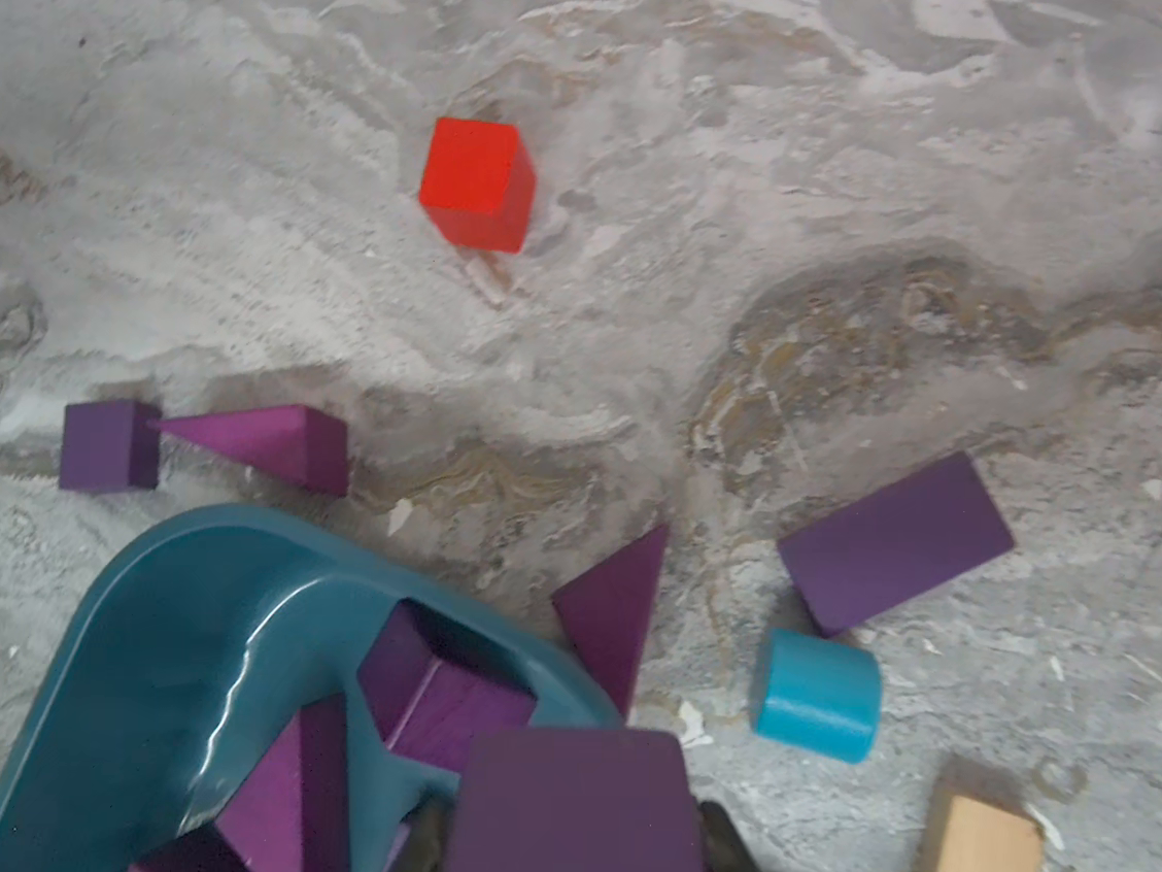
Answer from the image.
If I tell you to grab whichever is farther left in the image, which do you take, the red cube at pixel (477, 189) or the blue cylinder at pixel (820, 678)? the red cube
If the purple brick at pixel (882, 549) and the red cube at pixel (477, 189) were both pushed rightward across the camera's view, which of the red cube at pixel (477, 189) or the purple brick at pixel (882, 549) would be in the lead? the purple brick
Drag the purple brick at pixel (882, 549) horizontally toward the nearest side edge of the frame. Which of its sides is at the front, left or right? right
